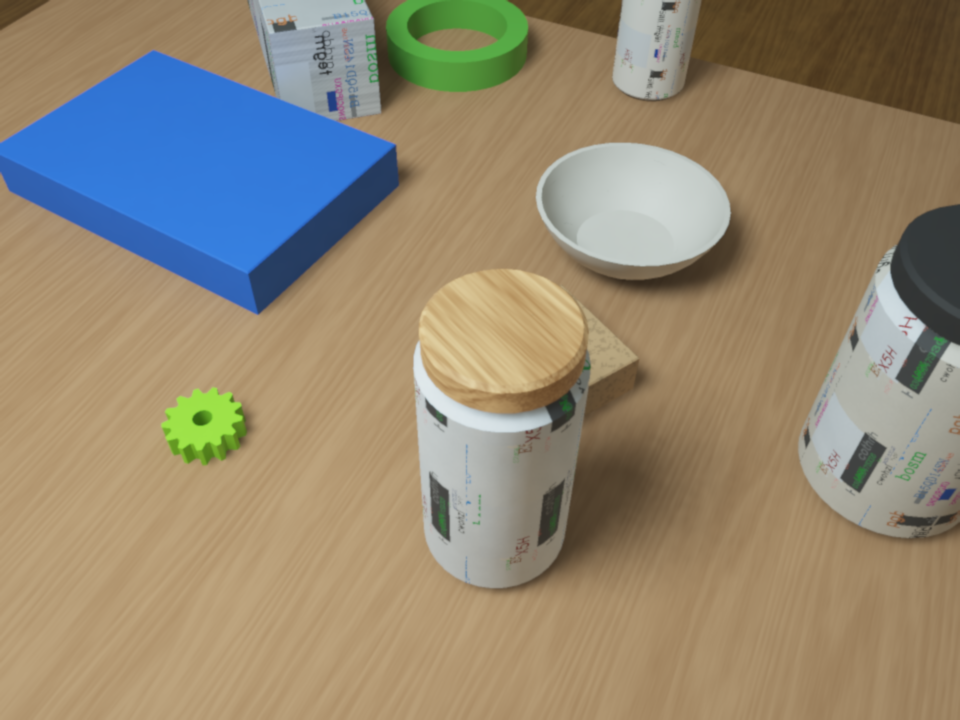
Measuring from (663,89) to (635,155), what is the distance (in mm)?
112

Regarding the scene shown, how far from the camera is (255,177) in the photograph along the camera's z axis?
21.36 inches

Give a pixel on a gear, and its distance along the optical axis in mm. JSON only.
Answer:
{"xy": [204, 426], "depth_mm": 445}

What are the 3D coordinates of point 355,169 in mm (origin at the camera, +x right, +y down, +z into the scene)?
(-76, -116, 549)

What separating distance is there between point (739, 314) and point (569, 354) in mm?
242

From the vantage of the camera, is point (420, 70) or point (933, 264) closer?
point (933, 264)

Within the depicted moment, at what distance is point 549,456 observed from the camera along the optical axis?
332mm

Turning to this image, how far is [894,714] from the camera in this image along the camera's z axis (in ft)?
1.212

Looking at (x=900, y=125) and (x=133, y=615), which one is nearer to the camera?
(x=133, y=615)

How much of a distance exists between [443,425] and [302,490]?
14.2 cm

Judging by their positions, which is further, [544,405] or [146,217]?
[146,217]

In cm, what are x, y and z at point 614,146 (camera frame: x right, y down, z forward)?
(8.4, -13.3, 56.4)

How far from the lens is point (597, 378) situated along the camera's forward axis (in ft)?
1.482

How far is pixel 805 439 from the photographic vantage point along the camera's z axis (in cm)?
43.9

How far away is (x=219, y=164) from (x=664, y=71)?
1.029ft

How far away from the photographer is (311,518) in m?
0.427

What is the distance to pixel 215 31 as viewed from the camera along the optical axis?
2.359ft

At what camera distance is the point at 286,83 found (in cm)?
60.6
